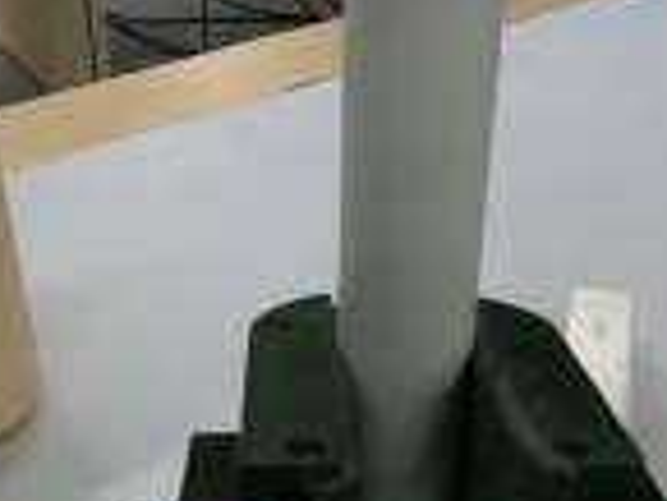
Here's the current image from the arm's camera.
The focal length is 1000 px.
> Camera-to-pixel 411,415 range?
Pixel 411,415 sits about 0.094 m away.
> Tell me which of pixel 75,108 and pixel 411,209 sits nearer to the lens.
I'd say pixel 411,209.
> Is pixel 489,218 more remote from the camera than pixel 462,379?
yep
